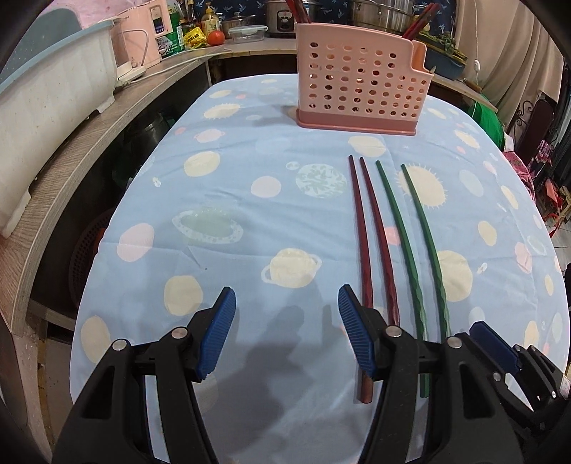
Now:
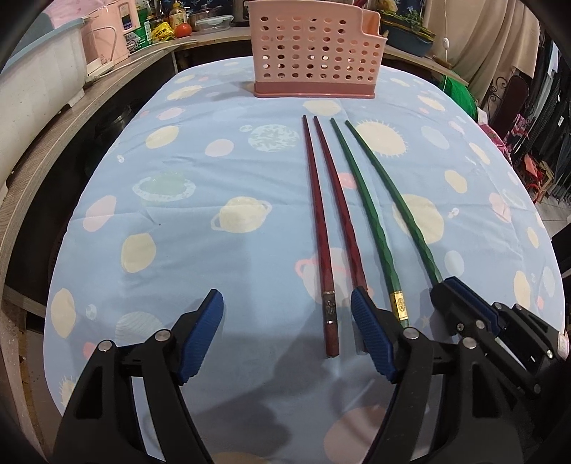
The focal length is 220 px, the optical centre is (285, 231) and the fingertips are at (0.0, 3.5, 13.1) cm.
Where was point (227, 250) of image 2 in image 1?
[278, 305]
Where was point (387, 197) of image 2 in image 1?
[425, 254]
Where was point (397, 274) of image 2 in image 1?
[427, 333]
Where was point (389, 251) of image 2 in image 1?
[424, 311]
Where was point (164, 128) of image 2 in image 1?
[204, 153]
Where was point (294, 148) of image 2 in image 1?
[342, 195]
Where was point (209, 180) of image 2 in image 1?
[256, 224]
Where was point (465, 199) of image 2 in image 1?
[494, 252]
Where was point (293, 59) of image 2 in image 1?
[340, 91]
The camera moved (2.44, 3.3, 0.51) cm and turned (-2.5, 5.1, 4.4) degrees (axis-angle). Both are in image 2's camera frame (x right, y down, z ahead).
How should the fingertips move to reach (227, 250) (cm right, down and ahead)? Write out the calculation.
Match in image 1: (278, 305)
Lens distortion: small
With the camera's turn undone = (278, 305) rotated by (2.5, -5.1, -4.4) degrees = (264, 296)
Shift in y = 296 - 250 = 46 px
Pixels from centre = 296 - 231 = 65 px
Depth = (focal length * move down - pixels from centre * move ahead) / shift = (220 * 3.3 - 65 * 0.51) / 46 = (726 - 33.15) / 46 = 692.85 / 46 = 15.1 cm
Right of the camera = (x - centre x) * depth / focal length = (227 - 285) * 15.1 / 220 = -4.0 cm
Down from the camera = (y - centre y) * depth / focal length = (250 - 231) * 15.1 / 220 = 1.3 cm
Offset = (right, down, depth) - fingertips = (-4.0, 1.3, 15.1) - (0.0, 3.5, 13.1) = (-4.0, -2.2, 2.0) cm
Between the fingers? no
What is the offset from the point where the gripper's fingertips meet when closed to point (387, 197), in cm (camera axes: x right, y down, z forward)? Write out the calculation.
Match in image 1: (425, 254)
Lens distortion: too large to triangulate
Depth ≈ 17.1 cm
Right of the camera ≈ 8.6 cm
Down from the camera ≈ -2.9 cm
Offset = (right, down, depth) - fingertips = (8.6, -2.9, 17.1) - (0.0, 3.5, 13.1) = (8.6, -6.4, 4.0) cm
Between the fingers? no
